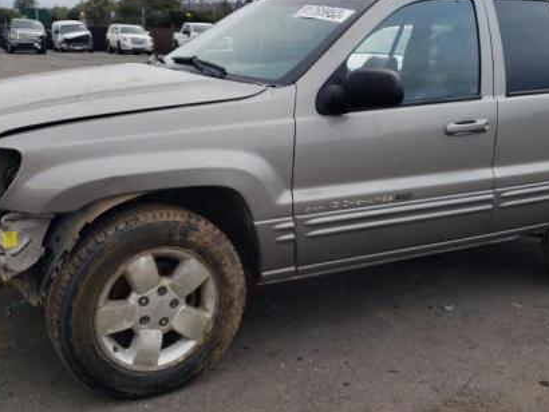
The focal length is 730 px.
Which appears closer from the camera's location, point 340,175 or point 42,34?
point 340,175

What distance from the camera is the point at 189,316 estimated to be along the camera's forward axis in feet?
10.8

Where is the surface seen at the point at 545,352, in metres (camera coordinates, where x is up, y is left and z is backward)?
(-0.77, -1.42, -3.81)

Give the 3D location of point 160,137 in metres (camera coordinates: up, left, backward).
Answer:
(0.29, 0.48, -3.08)

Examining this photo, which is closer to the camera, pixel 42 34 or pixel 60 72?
pixel 60 72

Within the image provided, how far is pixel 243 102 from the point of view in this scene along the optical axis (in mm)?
3273

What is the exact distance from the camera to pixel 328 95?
11.1ft

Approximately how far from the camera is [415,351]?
380cm

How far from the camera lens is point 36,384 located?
3.40 meters

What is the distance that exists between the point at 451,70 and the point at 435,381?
1637 mm

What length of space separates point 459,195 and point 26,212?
7.21 feet

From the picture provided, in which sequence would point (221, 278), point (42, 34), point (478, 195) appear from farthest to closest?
point (42, 34) → point (478, 195) → point (221, 278)

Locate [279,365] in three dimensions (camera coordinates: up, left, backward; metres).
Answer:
(-0.78, -0.02, -3.62)

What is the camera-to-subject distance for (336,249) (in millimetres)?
3606

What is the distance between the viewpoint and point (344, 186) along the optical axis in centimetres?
352

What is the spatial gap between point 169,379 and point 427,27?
2.23 metres

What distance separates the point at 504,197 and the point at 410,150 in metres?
0.76

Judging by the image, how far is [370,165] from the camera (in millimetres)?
3560

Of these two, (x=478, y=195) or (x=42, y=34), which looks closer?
(x=478, y=195)

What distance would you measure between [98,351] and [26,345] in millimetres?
826

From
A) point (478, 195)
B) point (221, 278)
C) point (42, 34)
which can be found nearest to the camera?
point (221, 278)

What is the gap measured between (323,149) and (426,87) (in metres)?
0.77

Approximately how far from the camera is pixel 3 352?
3677 mm
